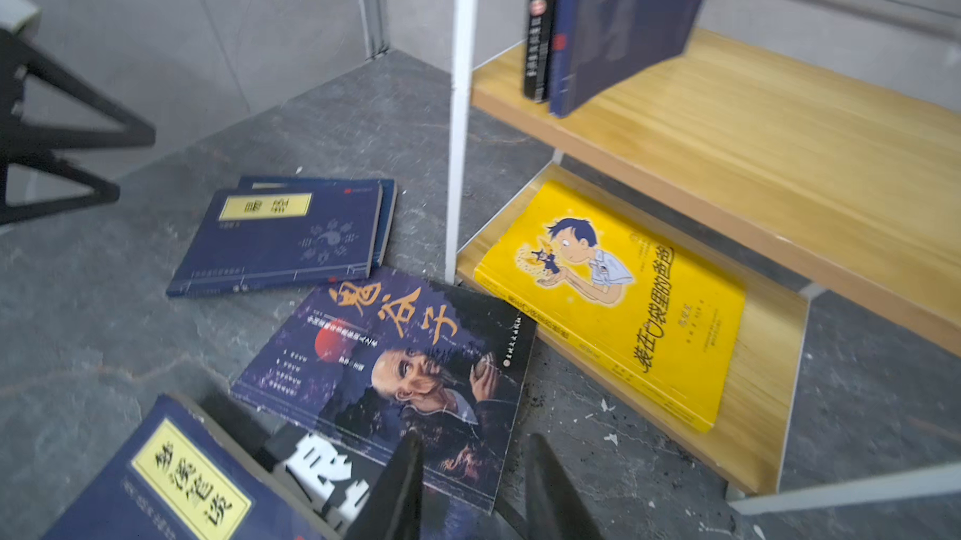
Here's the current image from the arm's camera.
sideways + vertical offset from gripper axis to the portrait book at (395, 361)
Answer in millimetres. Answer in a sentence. To center the portrait book at (395, 361) on the tool axis, the gripper moves 68 millimetres to the left and 120 millimetres down.
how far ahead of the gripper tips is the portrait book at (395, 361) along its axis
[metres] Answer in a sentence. Measured along the approach axis, the fingertips are short of the portrait book at (395, 361) by 0.157 metres.
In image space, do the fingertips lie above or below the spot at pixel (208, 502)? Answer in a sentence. The fingertips appear above the spot at pixel (208, 502) in the camera image.
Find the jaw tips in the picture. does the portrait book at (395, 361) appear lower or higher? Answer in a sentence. The portrait book at (395, 361) is higher in the picture.
